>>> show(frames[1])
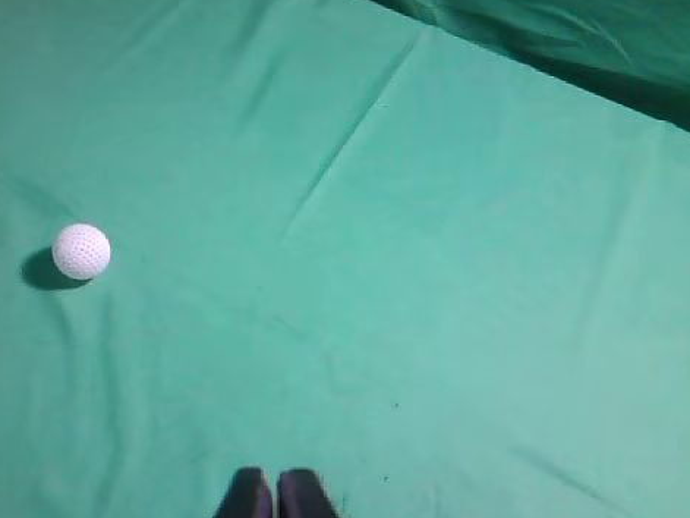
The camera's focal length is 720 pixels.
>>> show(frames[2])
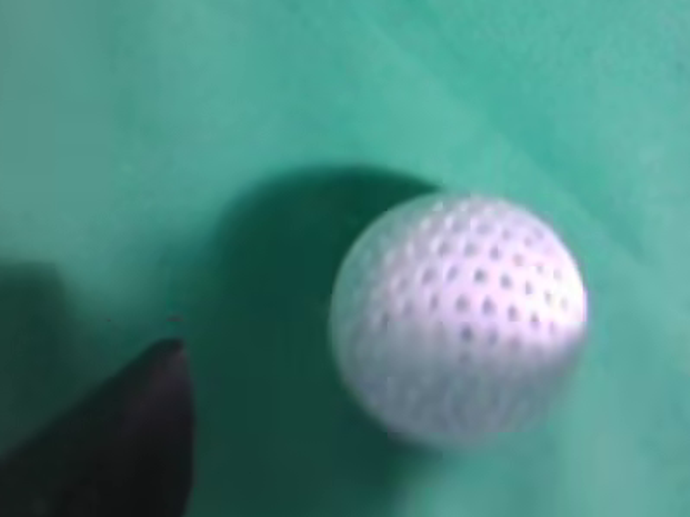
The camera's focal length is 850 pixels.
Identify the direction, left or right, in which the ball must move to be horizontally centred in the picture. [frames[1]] right
